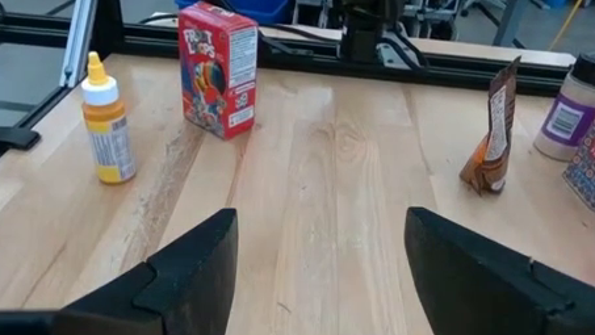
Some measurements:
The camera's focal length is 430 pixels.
Let me know the depth of the brown pouch seen at (485, 168). Roughly is fine. 39 centimeters
how long is the orange-yellow squeeze bottle seen at (103, 108)
Roughly is fine. 12 centimeters
Could you tell me whether the orange-yellow squeeze bottle seen at (103, 108) would fit into a gap 2 centimeters wide? Answer yes or no. No
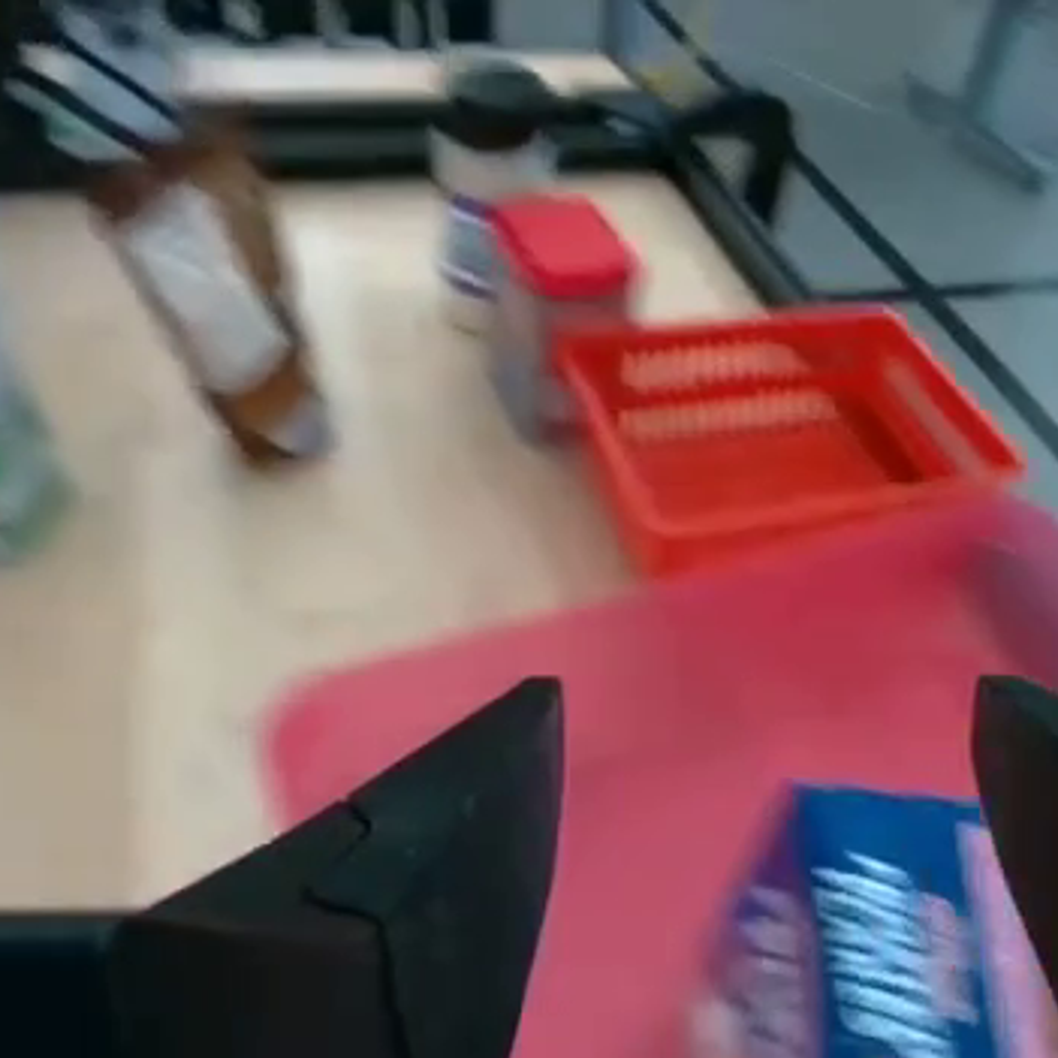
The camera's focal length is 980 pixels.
Let me know the depth of the brown pouch seen at (179, 200). Roughly is fine. 32 centimeters
how long is the brown pouch seen at (179, 200)
Roughly is fine. 12 centimeters
